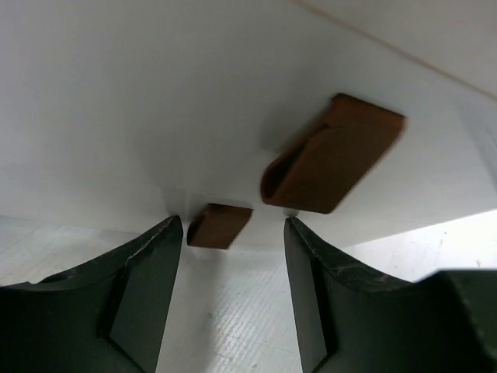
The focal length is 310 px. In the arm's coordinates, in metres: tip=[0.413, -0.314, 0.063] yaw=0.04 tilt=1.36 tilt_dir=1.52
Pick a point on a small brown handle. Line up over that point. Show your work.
Small brown handle: at (221, 225)
Spot straight below the gripper: (231, 223)
Error right in the image ≈ -0.008 m
Error up in the image ≈ -0.005 m
Image right, in the arm's axes = (cos(yaw), sin(yaw)) = (cos(0.04), sin(0.04)) = (0.999, 0.040)
Image up, in the arm's axes = (-sin(yaw), cos(yaw)) = (-0.040, 0.999)
Move = error right · image right + error up · image up = -0.008 · (0.999, 0.040) + (-0.005) · (-0.040, 0.999) = (-0.008, -0.005) m
Target = tip + move = (0.413, -0.314) + (-0.008, -0.005) = (0.405, -0.319) m
Length of the move = √((-0.008)² + (-0.005)²) = 0.009 m
Lined up to begin with (within 0.02 m)? 0.009 < 0.02, so yes
